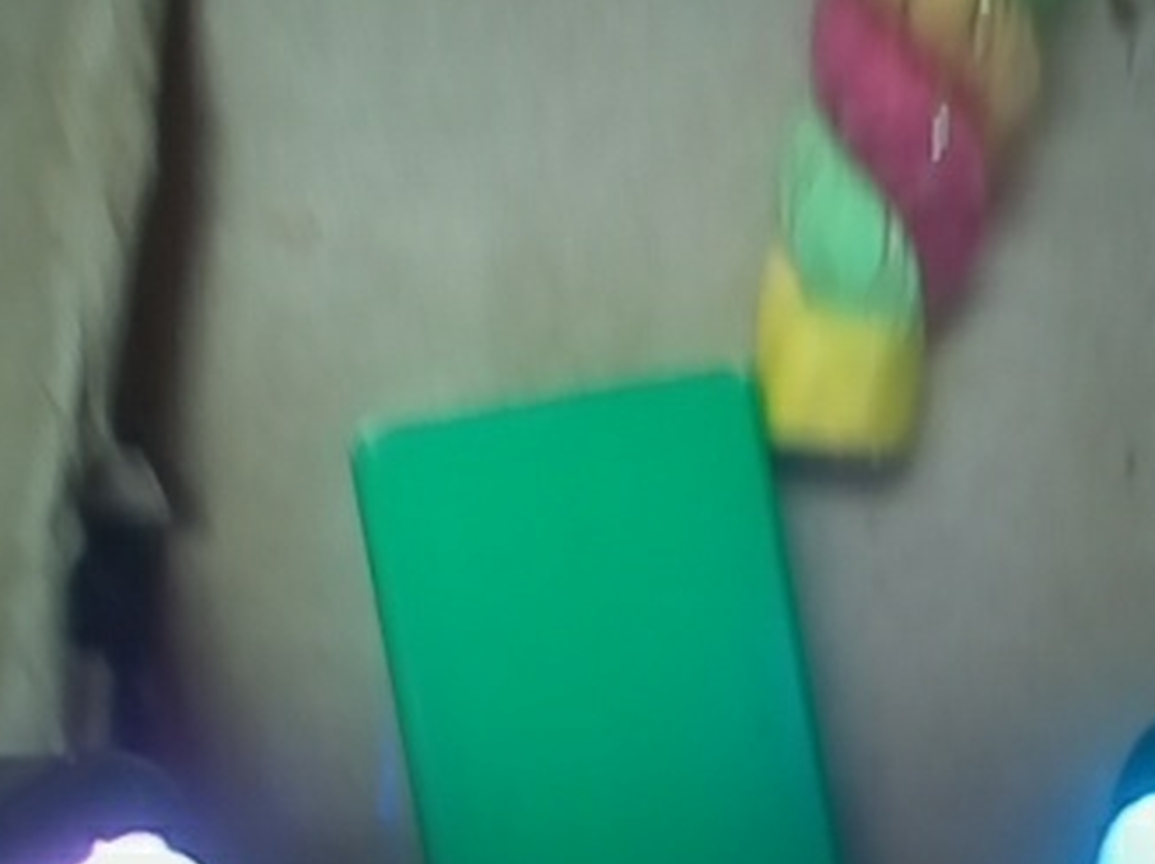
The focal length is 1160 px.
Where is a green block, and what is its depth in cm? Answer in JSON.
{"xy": [582, 564], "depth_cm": 8.1}
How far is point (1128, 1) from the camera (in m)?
0.088
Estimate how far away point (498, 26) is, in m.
0.092
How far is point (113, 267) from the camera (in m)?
0.091
